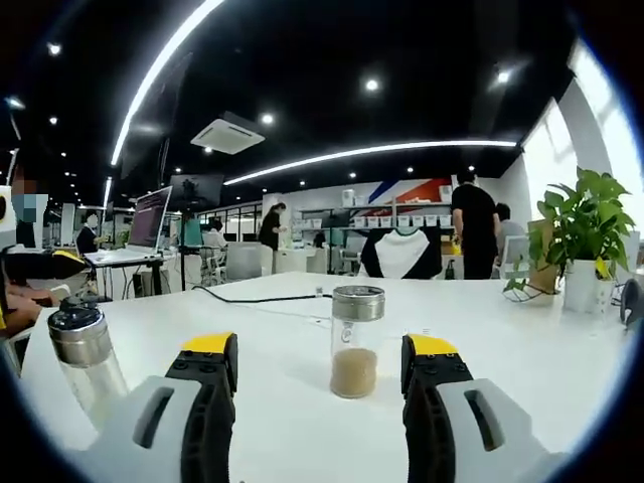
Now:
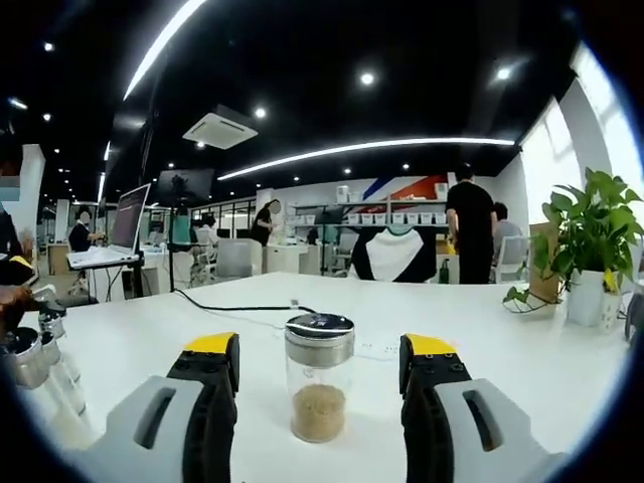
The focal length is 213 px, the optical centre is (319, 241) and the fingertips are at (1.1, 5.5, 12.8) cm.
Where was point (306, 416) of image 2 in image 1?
[344, 374]
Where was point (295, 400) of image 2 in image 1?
[332, 362]
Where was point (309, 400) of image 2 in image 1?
[345, 361]
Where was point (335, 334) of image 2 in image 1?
[371, 296]
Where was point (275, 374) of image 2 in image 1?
[306, 352]
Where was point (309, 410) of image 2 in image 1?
[346, 368]
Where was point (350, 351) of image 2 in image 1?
[381, 311]
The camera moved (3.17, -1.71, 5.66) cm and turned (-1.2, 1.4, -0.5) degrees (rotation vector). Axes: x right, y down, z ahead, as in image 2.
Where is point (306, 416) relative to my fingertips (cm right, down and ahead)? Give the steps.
In image 1: (344, 374)
Lens distortion: too large to triangulate
Depth by eye ≈ 13.6 cm
Right of the camera ≈ -1.1 cm
Down from the camera ≈ 14.9 cm
Offset = (right, down, depth) - fingertips = (-1.1, 14.9, 13.6) - (1.1, 5.5, 12.8) = (-2.2, 9.4, 0.8) cm
Between the fingers? no
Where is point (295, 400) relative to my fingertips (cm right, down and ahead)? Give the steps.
In image 1: (332, 362)
Lens distortion: too large to triangulate
Depth by eye ≈ 14.5 cm
Right of the camera ≈ -2.1 cm
Down from the camera ≈ 13.8 cm
Offset = (right, down, depth) - fingertips = (-2.1, 13.8, 14.5) - (1.1, 5.5, 12.8) = (-3.2, 8.3, 1.7) cm
Between the fingers? no
